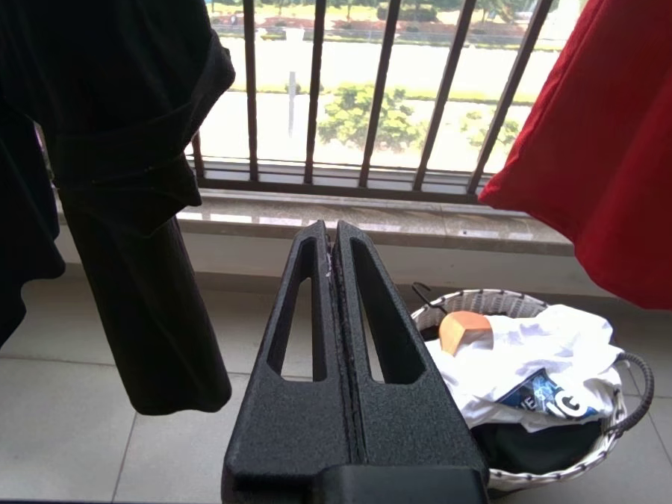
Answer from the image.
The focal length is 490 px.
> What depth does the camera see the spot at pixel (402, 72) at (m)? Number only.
1.108
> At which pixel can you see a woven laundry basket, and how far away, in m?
(551, 448), 0.795 m
